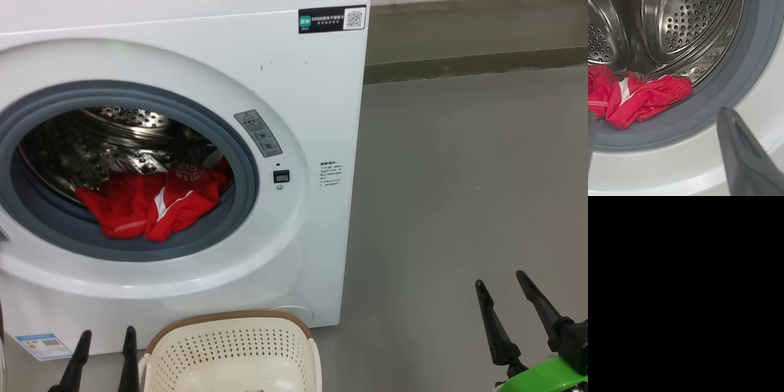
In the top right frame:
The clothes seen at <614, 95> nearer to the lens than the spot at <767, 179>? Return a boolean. False
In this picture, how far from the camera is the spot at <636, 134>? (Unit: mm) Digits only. 381
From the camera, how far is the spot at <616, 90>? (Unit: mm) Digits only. 409
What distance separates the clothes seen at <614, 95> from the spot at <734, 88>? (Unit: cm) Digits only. 15.8
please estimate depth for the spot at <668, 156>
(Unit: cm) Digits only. 40.2
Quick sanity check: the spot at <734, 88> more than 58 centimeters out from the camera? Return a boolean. False
